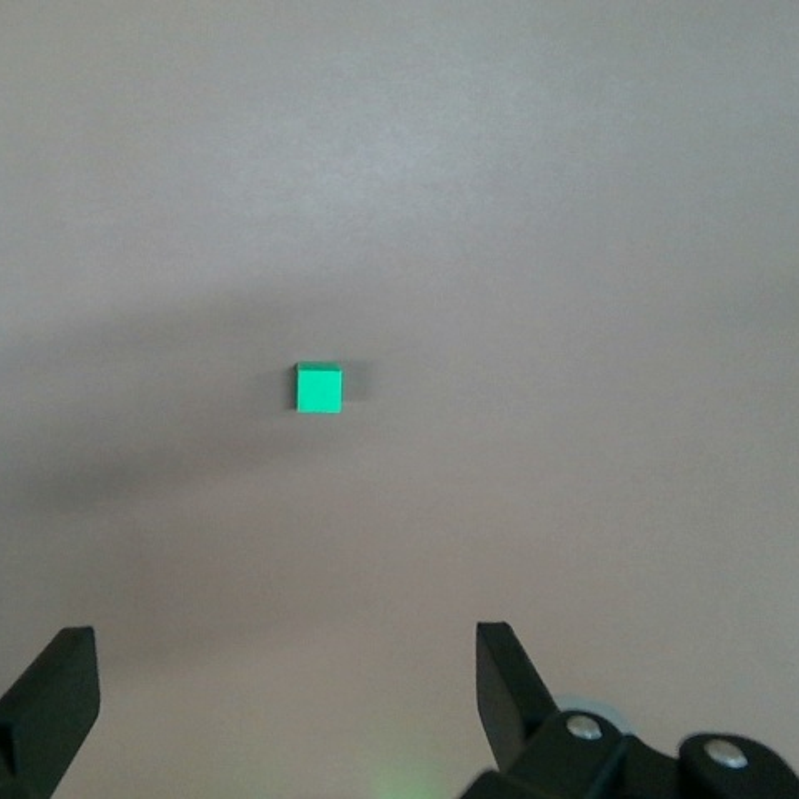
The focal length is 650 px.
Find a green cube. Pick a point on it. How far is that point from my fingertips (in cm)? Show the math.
Where the fingertips would meet: at (288, 636), depth: about 16.4 cm
Green cube: at (317, 387), depth: about 52.5 cm
Forward = object depth - fingertip depth = 52.5 - 16.4 = 36.1 cm
Right of the fingertips: about 0.0 cm
Down from the fingertips: about -7.2 cm
Distance = sqrt(forward^2 + right^2 + down^2) = sqrt(36.1^2 + 0.0^2 + (-7.2)^2) = 36.8 cm
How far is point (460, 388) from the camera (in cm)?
56.7
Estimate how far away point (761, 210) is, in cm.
54.0
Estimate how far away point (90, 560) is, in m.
0.586
